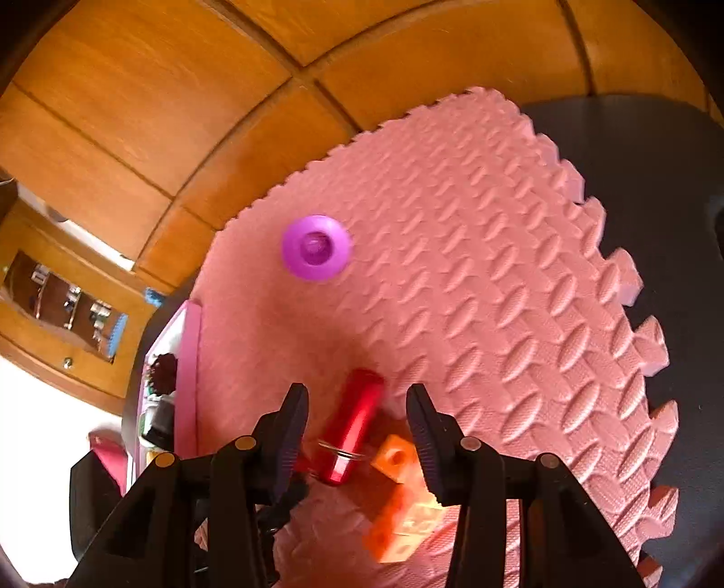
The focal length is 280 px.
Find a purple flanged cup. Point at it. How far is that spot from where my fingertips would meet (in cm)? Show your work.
Where the fingertips would meet: pixel (358, 392), depth ≈ 12.9 cm
Purple flanged cup: pixel (315, 244), depth ≈ 23.0 cm
Forward = object depth − fingertip depth = 23.0 − 12.9 = 10.1 cm
Right of the fingertips ≈ -3.6 cm
Down from the fingertips ≈ -9.8 cm
Total distance = √(forward² + right² + down²) = √(10.1² + (-3.6)² + (-9.8)²) = 14.5 cm
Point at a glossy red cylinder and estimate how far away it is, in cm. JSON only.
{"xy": [340, 442], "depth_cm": 14.2}
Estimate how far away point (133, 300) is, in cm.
161.7
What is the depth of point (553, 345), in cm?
11.9
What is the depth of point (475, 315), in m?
0.153
